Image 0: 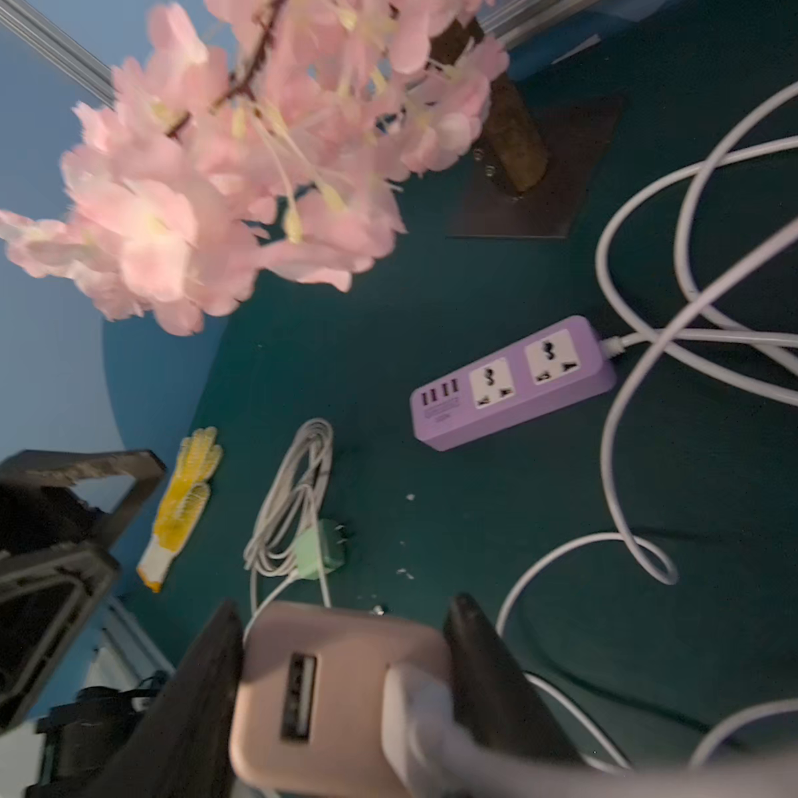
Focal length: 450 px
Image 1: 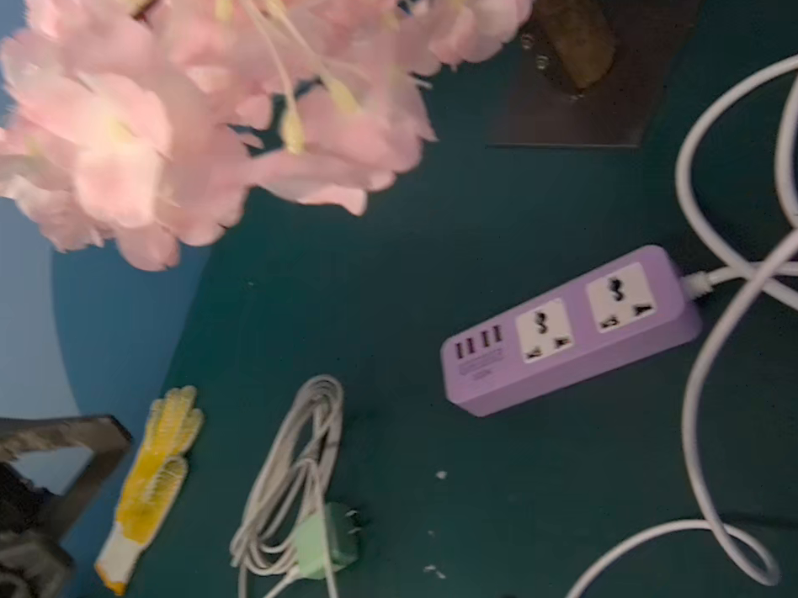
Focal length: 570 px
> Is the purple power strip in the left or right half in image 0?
right
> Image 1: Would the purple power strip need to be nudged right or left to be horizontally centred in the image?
left
